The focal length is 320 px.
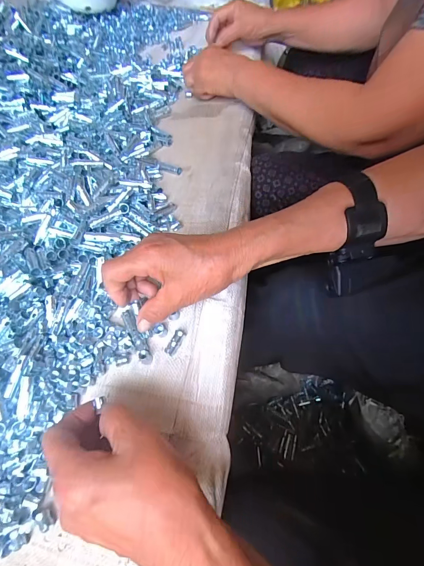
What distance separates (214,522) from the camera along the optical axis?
0.180 m

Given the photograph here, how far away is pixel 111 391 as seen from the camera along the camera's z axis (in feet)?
0.977

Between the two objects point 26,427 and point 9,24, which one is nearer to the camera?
point 26,427

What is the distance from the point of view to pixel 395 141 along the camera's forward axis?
1.233 ft

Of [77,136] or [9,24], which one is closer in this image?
[77,136]

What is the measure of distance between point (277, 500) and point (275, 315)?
0.221 metres

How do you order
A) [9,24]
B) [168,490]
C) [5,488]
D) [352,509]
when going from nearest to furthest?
[168,490], [5,488], [352,509], [9,24]

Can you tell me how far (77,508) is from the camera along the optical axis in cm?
18.1

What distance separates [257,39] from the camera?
58.8 cm

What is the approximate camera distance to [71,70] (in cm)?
62.0

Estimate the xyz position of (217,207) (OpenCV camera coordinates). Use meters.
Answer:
(0.007, -0.094, 0.393)

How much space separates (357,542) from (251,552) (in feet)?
0.783

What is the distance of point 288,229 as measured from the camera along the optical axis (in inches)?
10.94

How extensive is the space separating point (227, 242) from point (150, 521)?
19.9cm

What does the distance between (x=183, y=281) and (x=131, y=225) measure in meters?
0.140

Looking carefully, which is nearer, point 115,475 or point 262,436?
point 115,475

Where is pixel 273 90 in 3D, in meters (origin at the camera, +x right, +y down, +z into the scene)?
(0.082, -0.254, 0.419)

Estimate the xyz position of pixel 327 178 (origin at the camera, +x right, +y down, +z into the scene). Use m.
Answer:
(0.155, -0.142, 0.434)

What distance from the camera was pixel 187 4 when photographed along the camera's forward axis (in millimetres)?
743

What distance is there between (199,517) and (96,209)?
0.313m

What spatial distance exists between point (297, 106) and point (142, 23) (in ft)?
1.914

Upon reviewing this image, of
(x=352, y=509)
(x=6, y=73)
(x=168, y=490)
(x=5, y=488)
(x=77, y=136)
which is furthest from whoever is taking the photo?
(x=6, y=73)

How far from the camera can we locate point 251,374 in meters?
0.581
